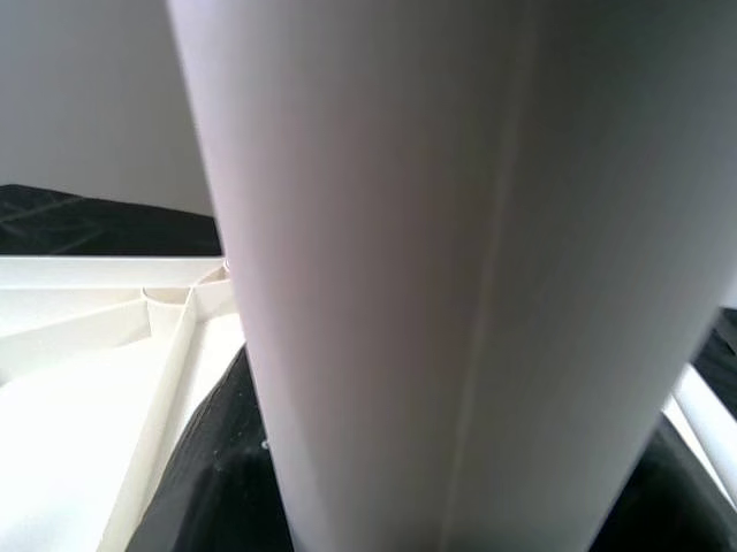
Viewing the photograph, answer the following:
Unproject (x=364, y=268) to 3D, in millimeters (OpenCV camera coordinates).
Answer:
(0, 0, 45)

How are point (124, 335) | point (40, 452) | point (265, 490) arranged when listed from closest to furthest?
point (265, 490), point (40, 452), point (124, 335)

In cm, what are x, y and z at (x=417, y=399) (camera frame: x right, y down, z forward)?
(0.6, 1.5, 5.1)

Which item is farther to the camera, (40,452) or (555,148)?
(40,452)

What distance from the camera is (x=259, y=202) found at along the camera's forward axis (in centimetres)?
4.8

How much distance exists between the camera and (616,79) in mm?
37

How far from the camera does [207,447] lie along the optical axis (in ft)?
0.20

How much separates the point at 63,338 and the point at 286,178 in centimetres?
35.3

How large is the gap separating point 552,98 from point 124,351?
1.141 ft

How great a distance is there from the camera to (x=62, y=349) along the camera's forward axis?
320 millimetres

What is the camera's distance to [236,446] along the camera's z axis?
0.06 meters

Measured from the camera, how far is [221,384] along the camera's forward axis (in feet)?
0.22

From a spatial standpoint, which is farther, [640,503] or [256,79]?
[640,503]

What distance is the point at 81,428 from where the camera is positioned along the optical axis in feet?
0.87

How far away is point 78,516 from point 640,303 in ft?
0.84

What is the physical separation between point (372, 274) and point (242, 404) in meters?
0.03

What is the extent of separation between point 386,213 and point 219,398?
0.04m

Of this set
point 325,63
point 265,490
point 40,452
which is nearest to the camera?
point 325,63

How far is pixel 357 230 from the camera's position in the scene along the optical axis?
0.04 metres

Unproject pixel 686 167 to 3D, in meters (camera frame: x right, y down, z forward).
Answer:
(0.028, -0.009, 0.040)

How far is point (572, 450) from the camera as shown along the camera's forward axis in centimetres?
5.6

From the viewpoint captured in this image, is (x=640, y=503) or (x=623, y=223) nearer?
(x=623, y=223)
